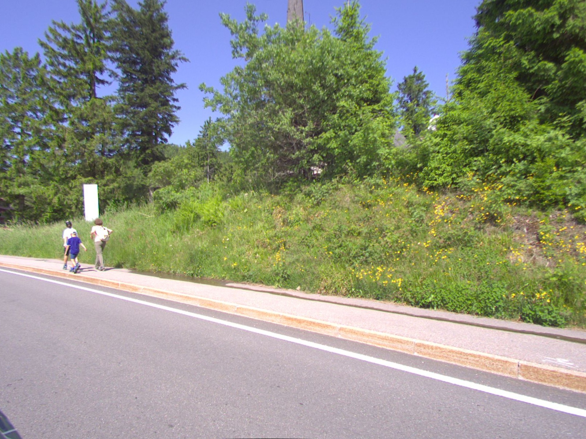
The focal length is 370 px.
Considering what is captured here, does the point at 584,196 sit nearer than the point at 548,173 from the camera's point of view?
Yes

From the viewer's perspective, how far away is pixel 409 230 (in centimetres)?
810

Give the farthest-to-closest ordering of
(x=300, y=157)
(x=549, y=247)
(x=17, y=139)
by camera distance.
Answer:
(x=17, y=139), (x=300, y=157), (x=549, y=247)

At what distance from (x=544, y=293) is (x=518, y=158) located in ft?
12.3

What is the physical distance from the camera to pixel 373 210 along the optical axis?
9548mm

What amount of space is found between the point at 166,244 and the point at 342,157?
6630 millimetres

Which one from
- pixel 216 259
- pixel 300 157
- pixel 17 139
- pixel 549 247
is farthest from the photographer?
pixel 17 139

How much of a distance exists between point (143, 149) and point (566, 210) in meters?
32.7

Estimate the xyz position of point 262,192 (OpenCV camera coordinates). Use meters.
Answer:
(-1.13, -0.96, 13.49)

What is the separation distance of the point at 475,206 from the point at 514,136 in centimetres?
160

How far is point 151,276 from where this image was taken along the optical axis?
38.7 ft

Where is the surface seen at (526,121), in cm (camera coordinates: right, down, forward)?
(543, -223, 890)

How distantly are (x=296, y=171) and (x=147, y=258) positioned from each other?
19.3 feet

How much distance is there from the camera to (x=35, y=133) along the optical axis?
31.8m

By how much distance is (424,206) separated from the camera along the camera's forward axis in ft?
28.1

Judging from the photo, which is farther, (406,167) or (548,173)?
(406,167)

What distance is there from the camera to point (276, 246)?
33.5ft

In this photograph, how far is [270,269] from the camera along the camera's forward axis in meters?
9.46

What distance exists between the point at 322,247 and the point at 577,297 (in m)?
4.78

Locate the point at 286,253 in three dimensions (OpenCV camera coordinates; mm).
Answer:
(-173, 829, 9149)

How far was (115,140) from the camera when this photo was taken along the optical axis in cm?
3145

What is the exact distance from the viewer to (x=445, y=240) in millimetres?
7631

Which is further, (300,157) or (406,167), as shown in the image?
(300,157)
